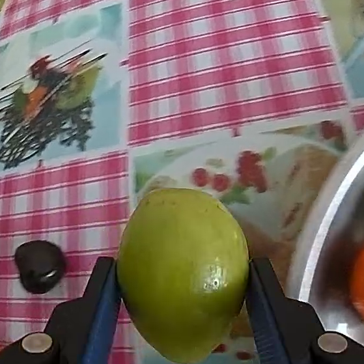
* **gripper opening for the green fruit at (183, 271) (centimetres):** 3.8
* **measured depth of the green fruit at (183, 271) (centimetres):** 10.3
